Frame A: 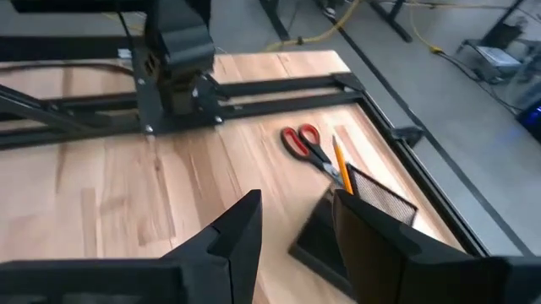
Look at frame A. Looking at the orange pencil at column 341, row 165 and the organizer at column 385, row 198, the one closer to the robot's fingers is the orange pencil.
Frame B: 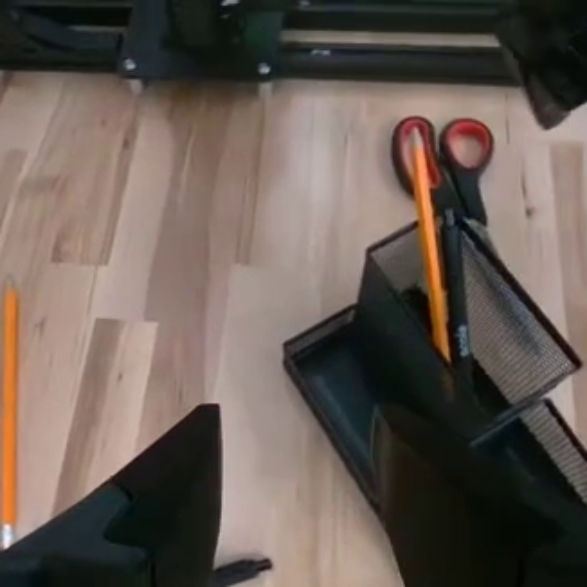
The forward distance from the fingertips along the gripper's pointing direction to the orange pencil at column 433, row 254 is 7.7 in.
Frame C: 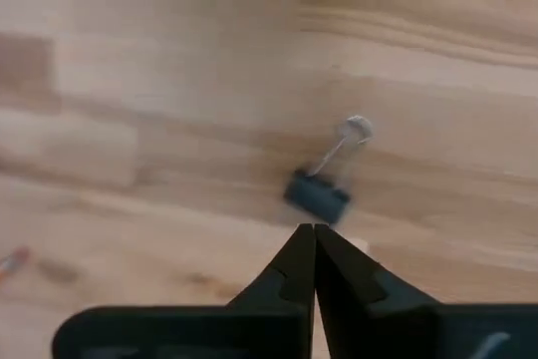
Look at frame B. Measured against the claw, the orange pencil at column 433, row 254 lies right.
